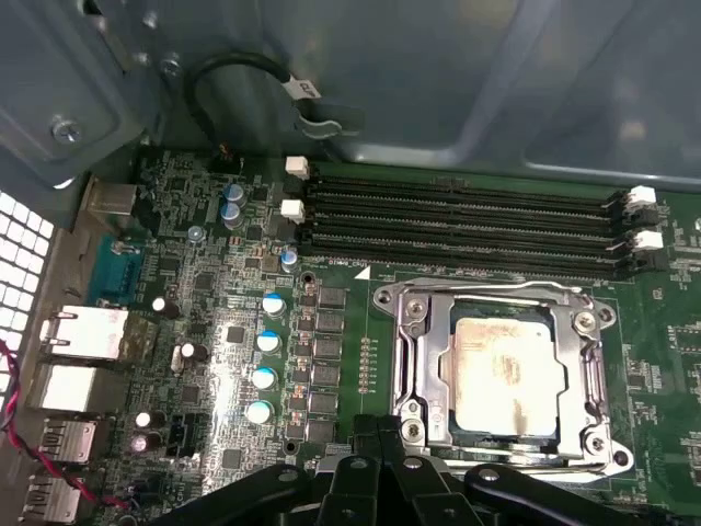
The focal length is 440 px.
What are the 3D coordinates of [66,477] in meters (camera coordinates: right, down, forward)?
(-0.085, 0.063, 0.130)

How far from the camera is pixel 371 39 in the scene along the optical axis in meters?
0.14

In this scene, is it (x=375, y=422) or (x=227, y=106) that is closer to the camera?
(x=375, y=422)

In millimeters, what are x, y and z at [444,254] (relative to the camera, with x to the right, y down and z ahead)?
(41, -6, 186)

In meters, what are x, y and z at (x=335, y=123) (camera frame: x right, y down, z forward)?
(-0.005, -0.059, 0.178)

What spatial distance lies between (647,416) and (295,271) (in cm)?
15.4

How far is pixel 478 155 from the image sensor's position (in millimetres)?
191

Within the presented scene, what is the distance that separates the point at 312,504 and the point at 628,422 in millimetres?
136

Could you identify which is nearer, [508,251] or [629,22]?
[629,22]

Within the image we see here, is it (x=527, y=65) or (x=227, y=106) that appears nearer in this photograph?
(x=527, y=65)

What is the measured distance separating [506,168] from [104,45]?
6.33 inches

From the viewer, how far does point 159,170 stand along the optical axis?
0.639 feet

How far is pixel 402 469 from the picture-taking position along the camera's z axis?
0.365 feet

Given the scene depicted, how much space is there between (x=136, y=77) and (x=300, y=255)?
0.09m

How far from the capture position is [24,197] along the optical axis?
0.13 meters

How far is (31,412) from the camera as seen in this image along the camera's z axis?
138 millimetres

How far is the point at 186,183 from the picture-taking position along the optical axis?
19.4cm

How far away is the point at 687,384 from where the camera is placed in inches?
6.92

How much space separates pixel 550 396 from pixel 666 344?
61 millimetres

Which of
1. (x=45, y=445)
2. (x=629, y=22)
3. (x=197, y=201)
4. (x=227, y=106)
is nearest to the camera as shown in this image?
(x=629, y=22)

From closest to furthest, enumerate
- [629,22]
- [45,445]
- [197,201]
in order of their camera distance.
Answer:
[629,22] < [45,445] < [197,201]

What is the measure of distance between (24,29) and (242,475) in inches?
5.84

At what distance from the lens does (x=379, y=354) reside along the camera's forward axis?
17.4 centimetres
